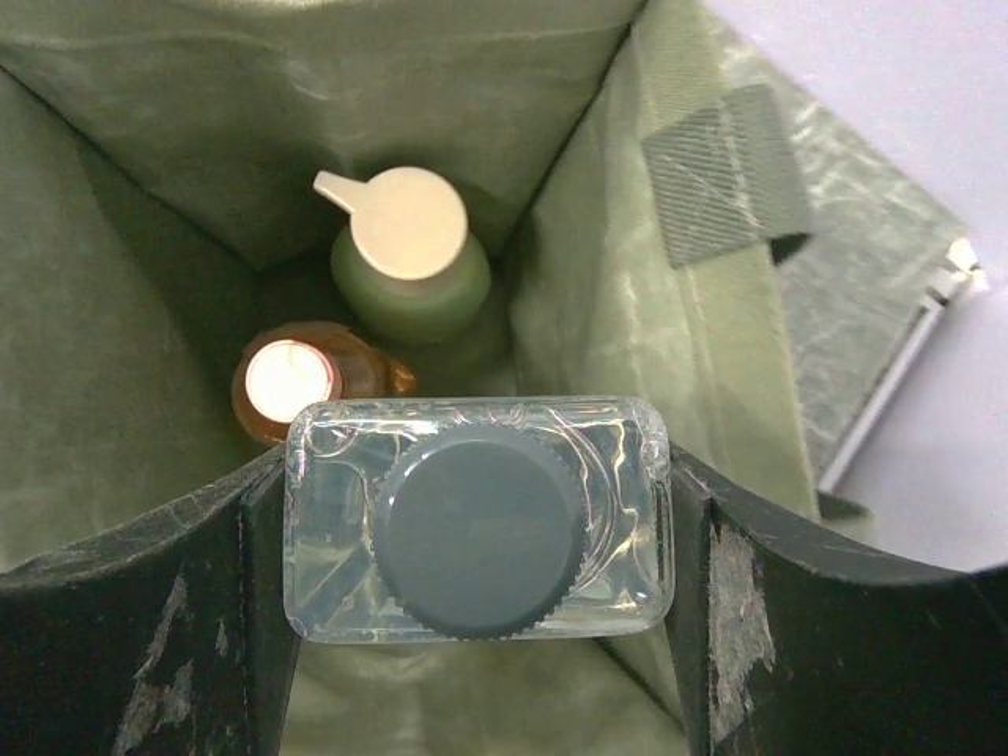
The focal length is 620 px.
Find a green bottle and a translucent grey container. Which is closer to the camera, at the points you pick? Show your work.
Green bottle: pixel (411, 268), depth ≈ 25.6 cm
Translucent grey container: pixel (446, 518), depth ≈ 9.4 cm
Depths: 9.4 < 25.6
Closer: translucent grey container
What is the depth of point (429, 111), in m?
0.217
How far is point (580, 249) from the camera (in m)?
0.271
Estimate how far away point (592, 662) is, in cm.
26.5
